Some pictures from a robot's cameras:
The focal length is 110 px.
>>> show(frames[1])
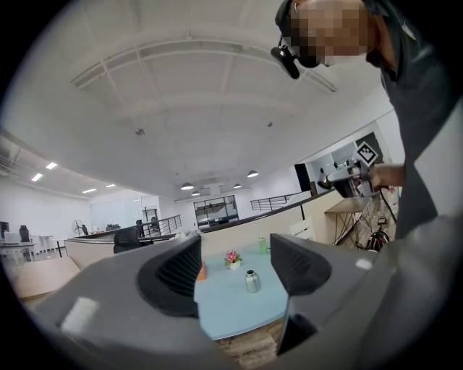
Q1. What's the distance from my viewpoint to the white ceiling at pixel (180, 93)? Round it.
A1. 1.8 metres

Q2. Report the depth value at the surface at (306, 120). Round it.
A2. 2.8 metres

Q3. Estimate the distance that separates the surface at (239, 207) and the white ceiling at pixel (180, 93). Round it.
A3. 7.1 metres

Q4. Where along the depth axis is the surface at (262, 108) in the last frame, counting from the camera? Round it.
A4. 2.6 metres

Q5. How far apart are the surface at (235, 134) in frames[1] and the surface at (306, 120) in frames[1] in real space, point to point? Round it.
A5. 2.4 metres

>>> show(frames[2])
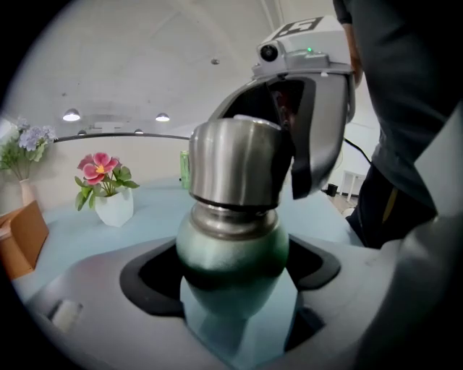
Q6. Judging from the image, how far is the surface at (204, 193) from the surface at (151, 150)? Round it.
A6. 0.7 metres

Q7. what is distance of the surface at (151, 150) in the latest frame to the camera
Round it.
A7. 0.5 metres

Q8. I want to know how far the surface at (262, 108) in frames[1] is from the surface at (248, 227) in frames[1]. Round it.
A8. 3.1 metres

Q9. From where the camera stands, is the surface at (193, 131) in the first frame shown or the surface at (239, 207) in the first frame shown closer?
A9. the surface at (193, 131) in the first frame shown

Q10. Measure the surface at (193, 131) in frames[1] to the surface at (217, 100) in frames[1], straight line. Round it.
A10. 1.2 metres

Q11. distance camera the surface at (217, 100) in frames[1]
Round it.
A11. 2.2 metres

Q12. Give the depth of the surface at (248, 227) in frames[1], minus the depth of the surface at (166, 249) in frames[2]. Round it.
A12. 1.0 metres

